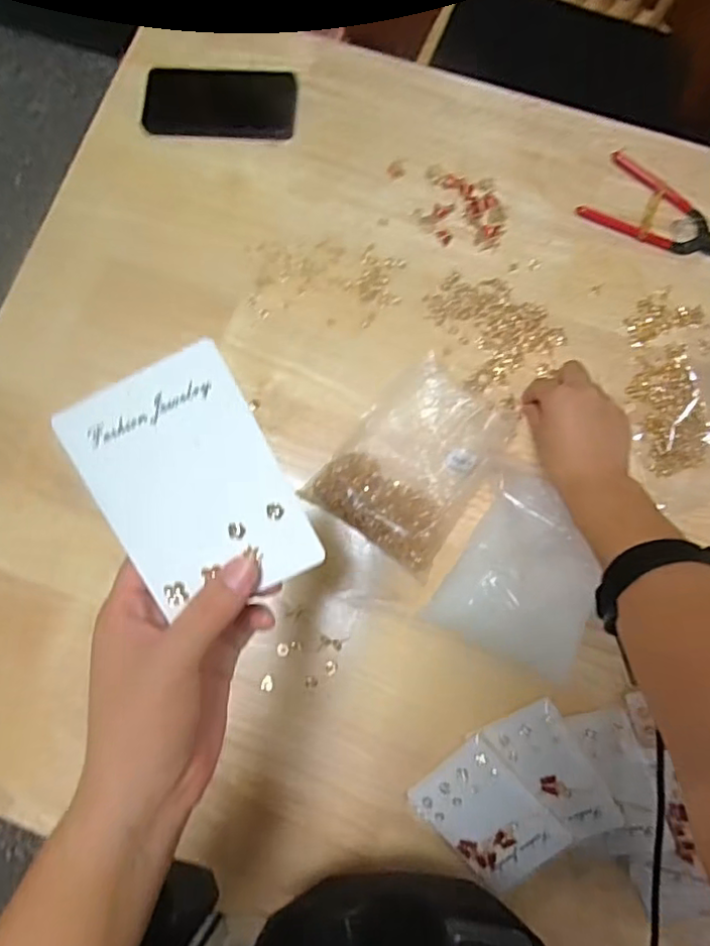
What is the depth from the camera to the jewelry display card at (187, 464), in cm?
26.3
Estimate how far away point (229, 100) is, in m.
0.625
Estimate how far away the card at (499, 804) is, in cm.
48.6
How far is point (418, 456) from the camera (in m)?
0.526
